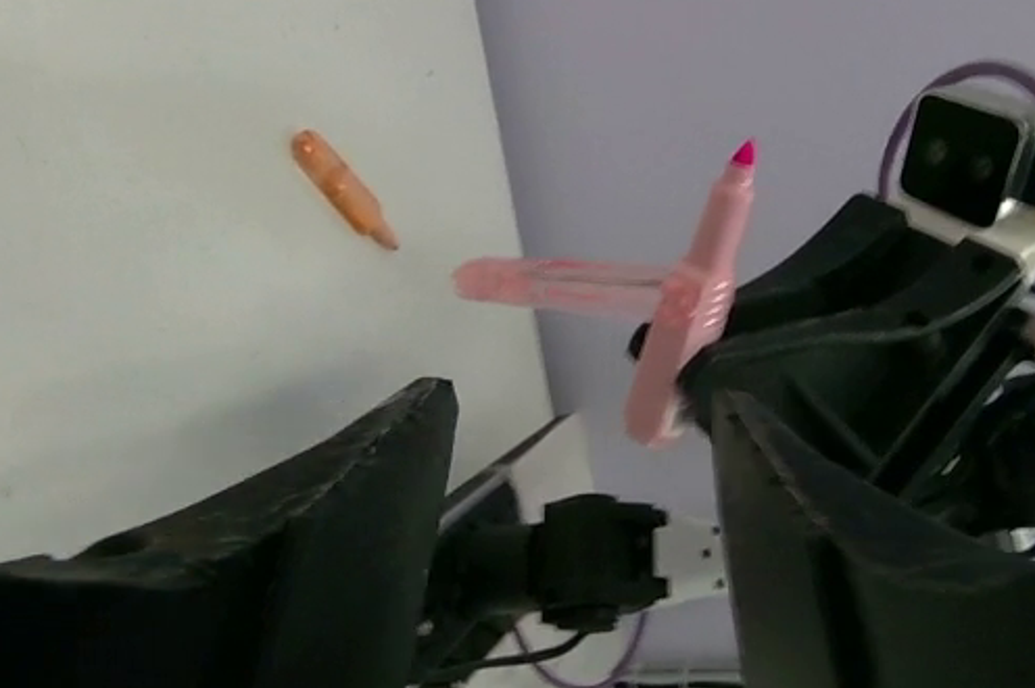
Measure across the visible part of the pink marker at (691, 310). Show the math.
Real span ≈ 7.8 cm
Edges: (647, 445), (748, 142)
Apparent span = √((748 − 647)² + (445 − 142)²) = 319 px
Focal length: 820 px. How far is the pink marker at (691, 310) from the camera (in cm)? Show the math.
Depth = focal length × real span ÷ apparent span = 820 × 7.8 ÷ 319 = 20.1 cm
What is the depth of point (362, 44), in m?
0.588
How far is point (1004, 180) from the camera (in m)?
0.275
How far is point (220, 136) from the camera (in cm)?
43.7
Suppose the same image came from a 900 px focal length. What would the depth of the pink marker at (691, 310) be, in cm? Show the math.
Depth = focal length × real span ÷ apparent span = 900 × 7.8 ÷ 319 = 22.0 cm
